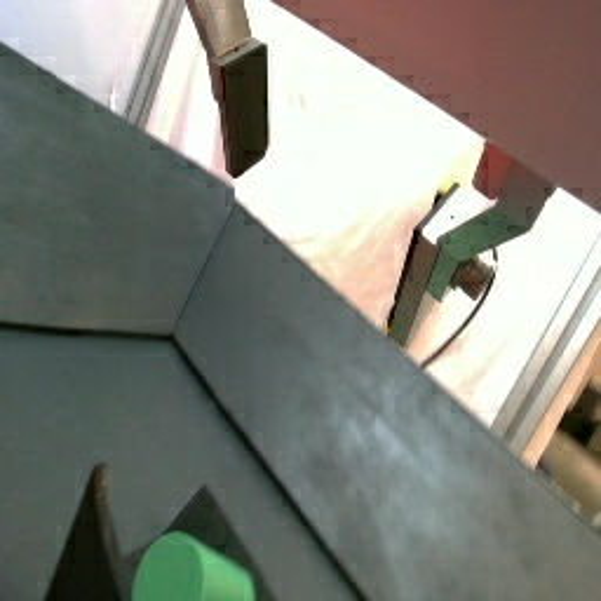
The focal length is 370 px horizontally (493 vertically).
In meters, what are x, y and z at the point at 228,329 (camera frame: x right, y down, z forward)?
(-0.085, 0.026, 0.485)

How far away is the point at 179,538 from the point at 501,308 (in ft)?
1.583

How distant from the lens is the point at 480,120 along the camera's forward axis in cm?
6.5

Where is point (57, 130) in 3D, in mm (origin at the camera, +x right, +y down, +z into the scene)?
(-249, -137, 384)

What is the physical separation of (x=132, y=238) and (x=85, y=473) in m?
0.237

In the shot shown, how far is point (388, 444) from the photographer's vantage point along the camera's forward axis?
1.325 ft

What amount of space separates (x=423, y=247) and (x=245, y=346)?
388 mm

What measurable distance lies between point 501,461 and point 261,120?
1.267 ft

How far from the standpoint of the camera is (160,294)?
47.4 centimetres

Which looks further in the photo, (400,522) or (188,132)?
(188,132)

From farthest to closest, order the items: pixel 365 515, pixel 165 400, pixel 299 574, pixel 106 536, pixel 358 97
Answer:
pixel 358 97
pixel 165 400
pixel 365 515
pixel 299 574
pixel 106 536

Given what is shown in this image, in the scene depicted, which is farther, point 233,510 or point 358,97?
point 358,97

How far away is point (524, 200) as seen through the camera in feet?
0.267

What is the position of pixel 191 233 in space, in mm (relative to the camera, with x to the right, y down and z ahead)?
(-148, -76, 532)

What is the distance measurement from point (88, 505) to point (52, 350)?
214 mm

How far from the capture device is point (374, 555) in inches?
13.70

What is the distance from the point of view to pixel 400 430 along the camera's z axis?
0.413 metres

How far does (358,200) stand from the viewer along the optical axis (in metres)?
0.598

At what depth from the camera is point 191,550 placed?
161 millimetres

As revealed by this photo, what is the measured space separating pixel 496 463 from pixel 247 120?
1.271 ft

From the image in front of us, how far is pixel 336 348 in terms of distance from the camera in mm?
470

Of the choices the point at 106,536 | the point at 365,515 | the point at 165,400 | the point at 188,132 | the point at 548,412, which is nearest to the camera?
the point at 106,536

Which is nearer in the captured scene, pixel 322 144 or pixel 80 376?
pixel 80 376
